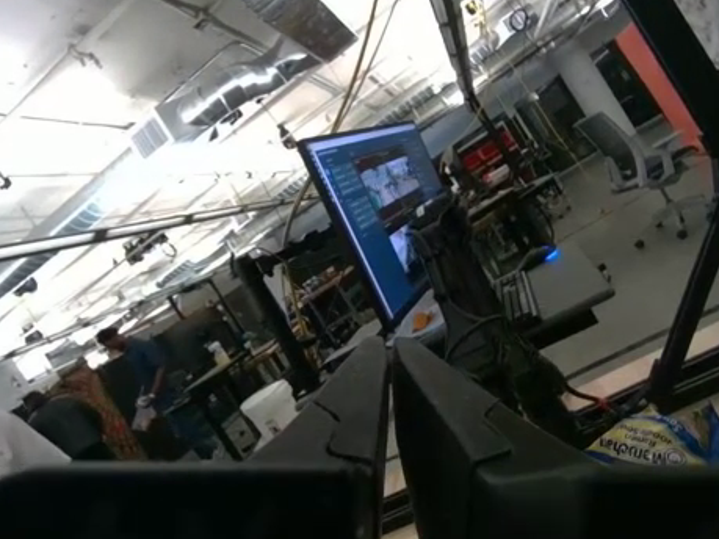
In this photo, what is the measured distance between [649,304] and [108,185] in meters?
4.065

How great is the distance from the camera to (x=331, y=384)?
0.081 meters

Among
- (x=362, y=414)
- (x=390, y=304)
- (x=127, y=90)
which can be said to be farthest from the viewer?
(x=127, y=90)

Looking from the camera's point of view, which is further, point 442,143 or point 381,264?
point 442,143

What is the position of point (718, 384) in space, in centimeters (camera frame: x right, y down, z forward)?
(46.0, 14.8, 66.1)

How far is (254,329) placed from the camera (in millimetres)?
5068

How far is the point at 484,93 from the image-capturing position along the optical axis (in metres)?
5.152

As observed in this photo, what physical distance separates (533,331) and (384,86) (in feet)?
14.774

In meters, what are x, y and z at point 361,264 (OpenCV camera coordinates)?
(0.002, -0.011, 1.032)

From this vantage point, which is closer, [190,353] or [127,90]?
[127,90]

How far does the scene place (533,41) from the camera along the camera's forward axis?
16.494 feet

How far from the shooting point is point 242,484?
35 millimetres

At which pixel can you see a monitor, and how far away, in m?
(370, 210), 1.136 m

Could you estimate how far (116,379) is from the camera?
15.119 ft

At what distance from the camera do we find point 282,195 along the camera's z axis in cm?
544.1

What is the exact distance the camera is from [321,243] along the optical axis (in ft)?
4.641

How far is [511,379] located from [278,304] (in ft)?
2.622

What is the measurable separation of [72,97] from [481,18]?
3.826m
